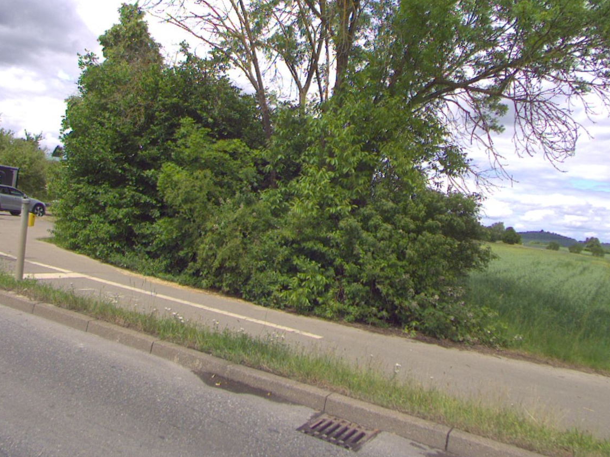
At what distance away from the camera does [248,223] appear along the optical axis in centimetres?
1133

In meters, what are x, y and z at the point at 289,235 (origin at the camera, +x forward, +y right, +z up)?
(10.90, -0.34, -0.14)

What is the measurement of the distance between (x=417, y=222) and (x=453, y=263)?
4.15 ft

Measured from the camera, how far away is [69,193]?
49.8 ft

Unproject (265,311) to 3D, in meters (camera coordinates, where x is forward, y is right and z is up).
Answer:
(10.26, -0.77, -1.55)

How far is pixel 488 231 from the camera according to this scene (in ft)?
37.8

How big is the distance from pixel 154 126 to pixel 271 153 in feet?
13.5

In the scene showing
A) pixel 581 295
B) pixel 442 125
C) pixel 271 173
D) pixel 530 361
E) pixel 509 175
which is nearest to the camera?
pixel 530 361

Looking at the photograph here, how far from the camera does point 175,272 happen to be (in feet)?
42.1

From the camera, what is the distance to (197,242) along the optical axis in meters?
11.3

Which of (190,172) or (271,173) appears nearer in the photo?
(190,172)

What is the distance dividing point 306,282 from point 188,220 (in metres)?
3.57

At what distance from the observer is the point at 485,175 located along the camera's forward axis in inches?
724

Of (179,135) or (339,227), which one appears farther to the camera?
(179,135)

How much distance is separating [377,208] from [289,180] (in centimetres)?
343

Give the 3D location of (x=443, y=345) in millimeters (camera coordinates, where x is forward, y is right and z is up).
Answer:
(9832, 2493, -2044)

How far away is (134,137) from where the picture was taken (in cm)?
1338

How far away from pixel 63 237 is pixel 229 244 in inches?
284

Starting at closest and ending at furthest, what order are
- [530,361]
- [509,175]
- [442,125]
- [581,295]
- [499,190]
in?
1. [530,361]
2. [509,175]
3. [442,125]
4. [499,190]
5. [581,295]

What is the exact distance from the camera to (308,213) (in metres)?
10.9

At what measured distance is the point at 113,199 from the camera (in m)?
13.2

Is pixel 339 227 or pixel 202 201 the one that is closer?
pixel 339 227

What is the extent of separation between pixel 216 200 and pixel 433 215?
479cm
